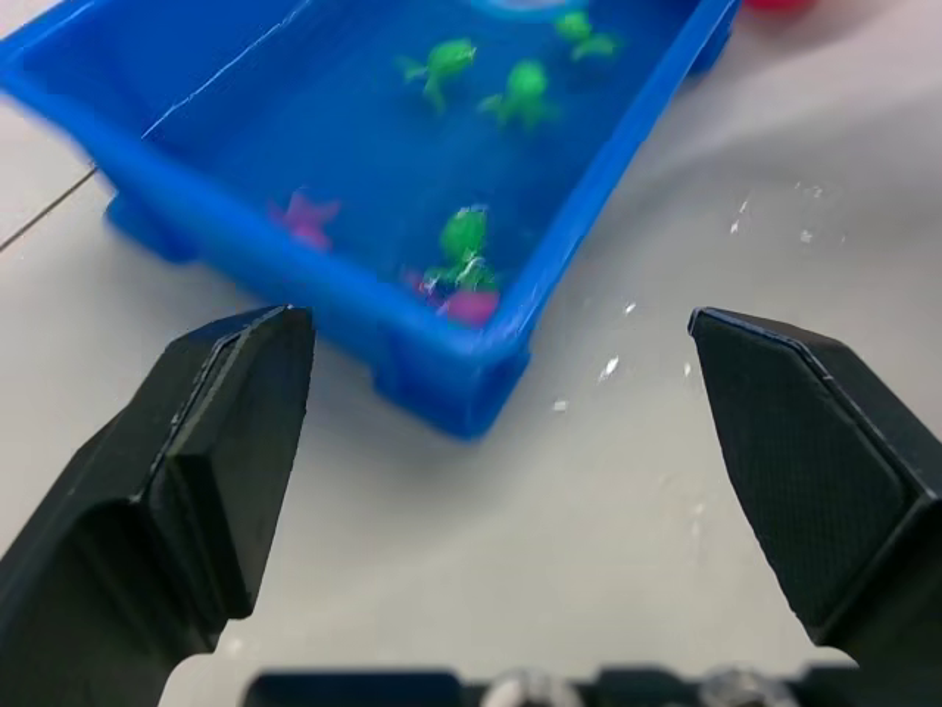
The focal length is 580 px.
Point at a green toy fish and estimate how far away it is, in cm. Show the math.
Pixel: (524, 99)
Edge pixels: (505, 123), (546, 78)
Size in pixels = √((546 − 505)² + (123 − 78)²) = 61 px
True size ≈ 2.9 cm
Distance = focal length × true size ÷ size in pixels = 580 × 2.9 ÷ 61 = 27.6 cm
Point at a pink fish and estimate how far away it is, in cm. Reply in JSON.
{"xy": [302, 220], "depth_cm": 24.2}
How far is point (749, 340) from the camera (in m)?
0.082
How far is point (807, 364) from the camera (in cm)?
7.0
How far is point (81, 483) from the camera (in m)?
0.055
